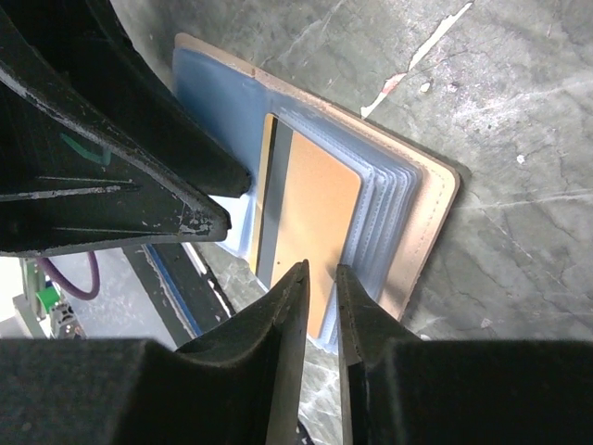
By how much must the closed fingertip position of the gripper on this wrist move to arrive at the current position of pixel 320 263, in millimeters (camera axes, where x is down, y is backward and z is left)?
(-2, -11, 0)

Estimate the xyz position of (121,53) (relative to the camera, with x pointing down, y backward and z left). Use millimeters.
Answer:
(-71, -175, 73)

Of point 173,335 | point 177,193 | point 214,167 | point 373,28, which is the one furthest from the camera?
point 173,335

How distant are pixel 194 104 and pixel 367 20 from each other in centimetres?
10.5

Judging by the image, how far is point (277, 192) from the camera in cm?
17.3

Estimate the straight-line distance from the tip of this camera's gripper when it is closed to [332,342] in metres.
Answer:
0.043

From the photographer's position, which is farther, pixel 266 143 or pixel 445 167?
pixel 266 143

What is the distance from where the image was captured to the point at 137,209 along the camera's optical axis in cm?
16.1

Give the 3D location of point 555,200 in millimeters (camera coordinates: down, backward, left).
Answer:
(-6, -104, -72)

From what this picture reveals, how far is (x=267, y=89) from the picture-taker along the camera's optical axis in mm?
170

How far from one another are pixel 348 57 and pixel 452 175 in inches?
2.18

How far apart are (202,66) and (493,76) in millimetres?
132

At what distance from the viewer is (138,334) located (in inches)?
17.56

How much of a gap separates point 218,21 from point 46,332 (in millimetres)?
897

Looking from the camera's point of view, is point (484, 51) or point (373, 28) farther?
point (373, 28)

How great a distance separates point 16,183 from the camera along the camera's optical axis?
0.496ft

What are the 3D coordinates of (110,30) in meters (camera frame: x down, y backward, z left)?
(-0.081, -0.175, 0.077)

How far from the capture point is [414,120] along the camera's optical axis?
128 mm

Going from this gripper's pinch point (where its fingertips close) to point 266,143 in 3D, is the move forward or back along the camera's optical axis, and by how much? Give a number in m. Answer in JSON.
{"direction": "forward", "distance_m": 0.023}

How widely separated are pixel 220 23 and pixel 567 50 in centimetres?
14.4

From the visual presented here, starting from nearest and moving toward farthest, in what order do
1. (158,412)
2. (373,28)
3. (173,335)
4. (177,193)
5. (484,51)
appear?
(158,412) → (484,51) → (373,28) → (177,193) → (173,335)

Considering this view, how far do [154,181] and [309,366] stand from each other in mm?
134

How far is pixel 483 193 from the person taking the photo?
0.390 ft

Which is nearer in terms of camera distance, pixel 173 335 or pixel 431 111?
pixel 431 111

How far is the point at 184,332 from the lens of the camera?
13.22 inches

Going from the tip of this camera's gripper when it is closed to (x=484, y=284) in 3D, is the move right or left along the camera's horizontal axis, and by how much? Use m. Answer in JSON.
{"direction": "right", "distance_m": 0.053}

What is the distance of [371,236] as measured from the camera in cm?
14.0
